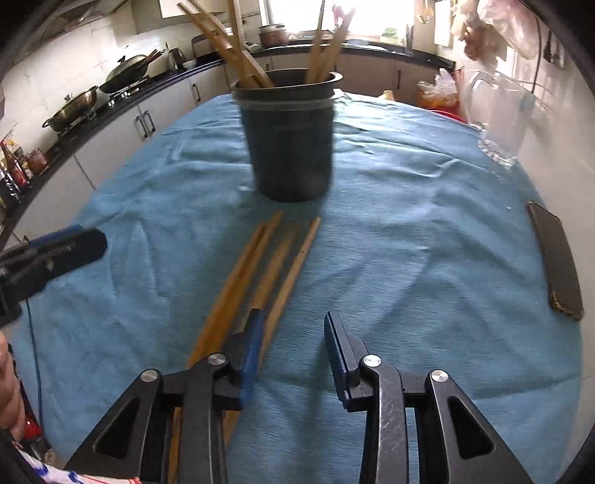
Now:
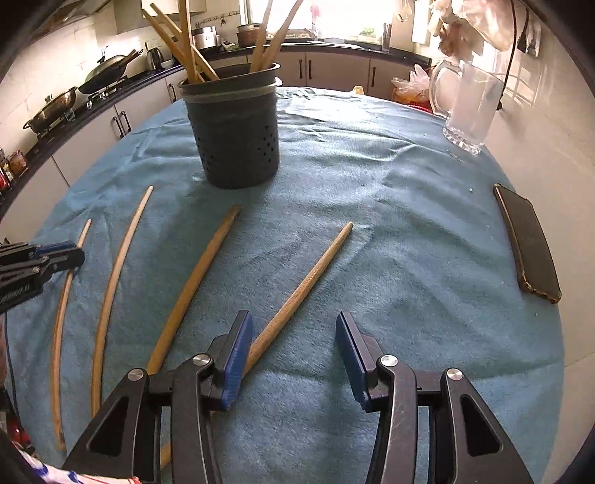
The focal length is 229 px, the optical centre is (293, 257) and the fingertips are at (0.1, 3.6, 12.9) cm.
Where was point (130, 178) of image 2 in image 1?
[166, 182]
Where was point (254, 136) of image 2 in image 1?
[312, 149]
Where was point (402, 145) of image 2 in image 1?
[445, 160]
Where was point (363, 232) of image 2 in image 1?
[421, 254]
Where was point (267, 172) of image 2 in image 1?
[323, 187]
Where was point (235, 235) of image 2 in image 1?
[297, 254]
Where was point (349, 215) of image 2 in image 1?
[407, 235]
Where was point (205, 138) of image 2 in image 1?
[259, 147]
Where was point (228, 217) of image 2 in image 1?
[287, 234]
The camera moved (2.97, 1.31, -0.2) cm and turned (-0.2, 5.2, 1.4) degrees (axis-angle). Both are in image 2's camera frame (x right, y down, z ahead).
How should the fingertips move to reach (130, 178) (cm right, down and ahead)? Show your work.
Same point in image 1: (166, 182)
Lens distortion: too large to triangulate
Estimated depth ≈ 22.2 cm
Right of the camera ≈ -20.6 cm
Down from the camera ≈ -10.0 cm
From the fingertips = (right, down, depth) - fingertips = (-20.6, -10.0, 22.2) - (0.1, 3.6, 12.9) = (-20.7, -13.6, 9.3) cm
Between the fingers? no
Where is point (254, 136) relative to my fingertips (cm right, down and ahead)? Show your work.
Same point in image 1: (312, 149)
Lens distortion: too large to triangulate
Estimated depth ≈ 15.6 cm
Right of the camera ≈ -3.0 cm
Down from the camera ≈ -9.3 cm
From the fingertips = (right, down, depth) - fingertips = (-3.0, -9.3, 15.6) - (0.1, 3.6, 12.9) = (-3.1, -12.9, 2.7) cm
Between the fingers? no
